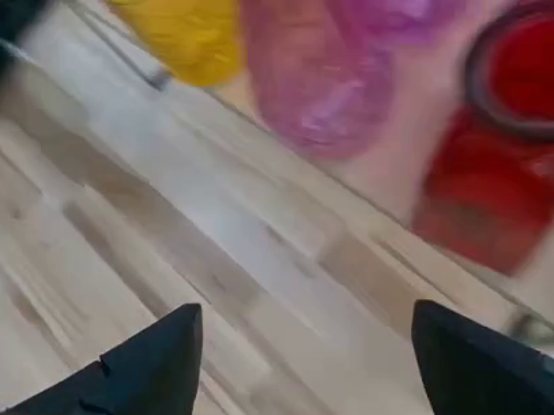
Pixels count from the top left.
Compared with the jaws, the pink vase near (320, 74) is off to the right.
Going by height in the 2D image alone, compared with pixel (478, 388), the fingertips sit higher.
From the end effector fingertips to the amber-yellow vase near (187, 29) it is 19.2 cm.
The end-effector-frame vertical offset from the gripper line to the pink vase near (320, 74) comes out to 5.8 cm up.
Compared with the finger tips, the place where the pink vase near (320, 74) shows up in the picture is higher.
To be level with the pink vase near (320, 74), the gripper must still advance 10.5 cm.
